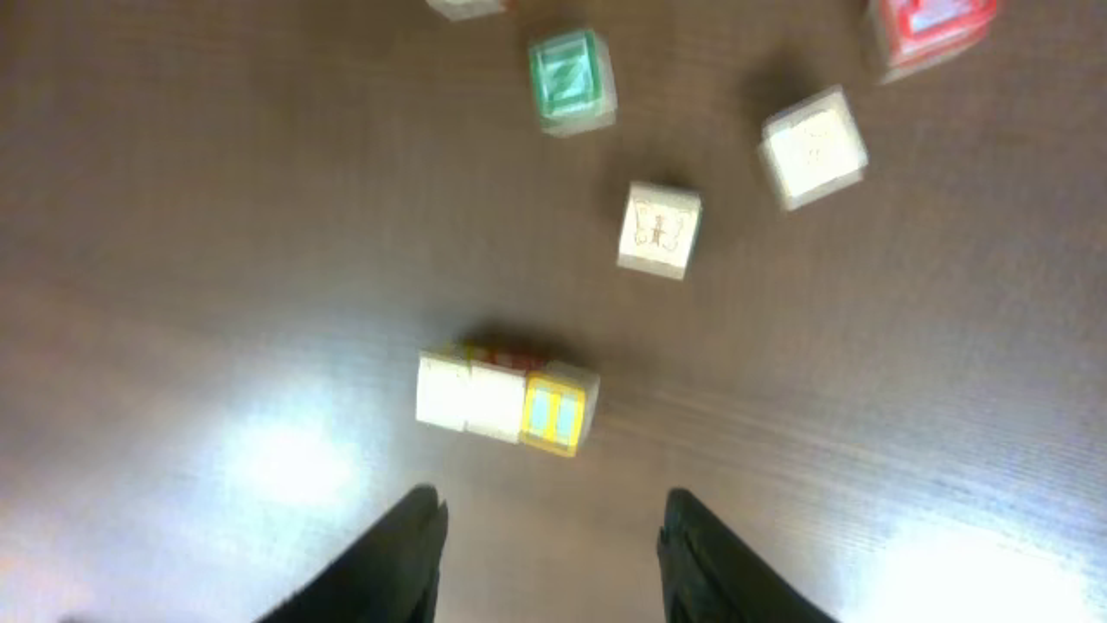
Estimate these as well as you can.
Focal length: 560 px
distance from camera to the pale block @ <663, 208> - 25 centimetres.
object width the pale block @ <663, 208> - 3 centimetres.
